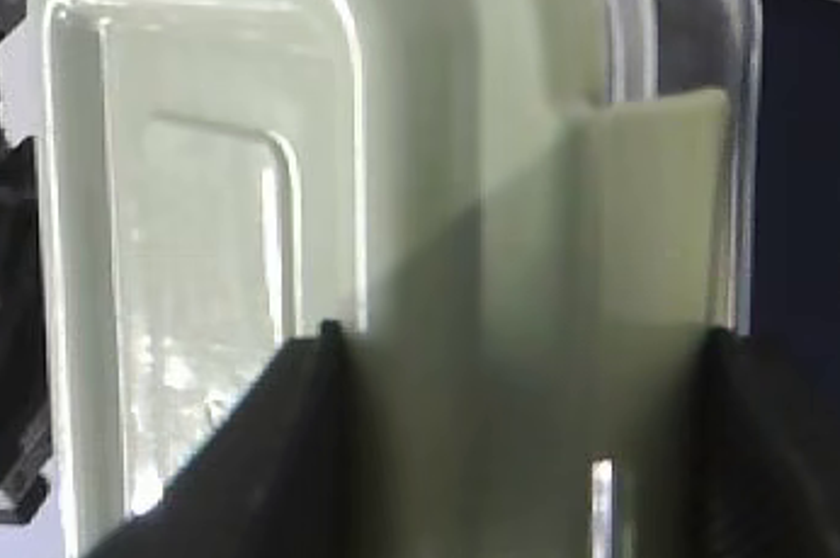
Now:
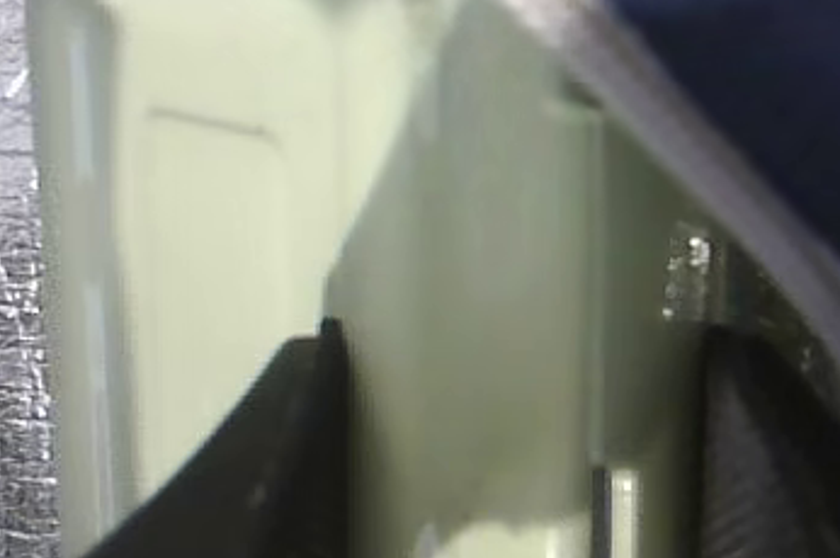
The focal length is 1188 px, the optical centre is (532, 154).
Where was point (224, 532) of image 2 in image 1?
on the gripper
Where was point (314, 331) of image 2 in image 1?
moved
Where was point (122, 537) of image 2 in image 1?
on the gripper
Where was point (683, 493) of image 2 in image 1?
on the gripper
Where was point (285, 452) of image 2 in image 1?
on the gripper
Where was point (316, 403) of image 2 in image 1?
on the gripper
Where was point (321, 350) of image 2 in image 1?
on the gripper
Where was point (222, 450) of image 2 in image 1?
on the gripper
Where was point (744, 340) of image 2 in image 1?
on the gripper
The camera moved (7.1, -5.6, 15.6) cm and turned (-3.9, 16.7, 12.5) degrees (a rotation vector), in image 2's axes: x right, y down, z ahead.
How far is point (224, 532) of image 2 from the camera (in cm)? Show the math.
In image 1: it moves with the camera, so can't triangulate
Depth ≈ 8.1 cm
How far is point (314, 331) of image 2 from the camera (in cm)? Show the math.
In image 1: it moved, so can't triangulate
Depth ≈ 11.0 cm
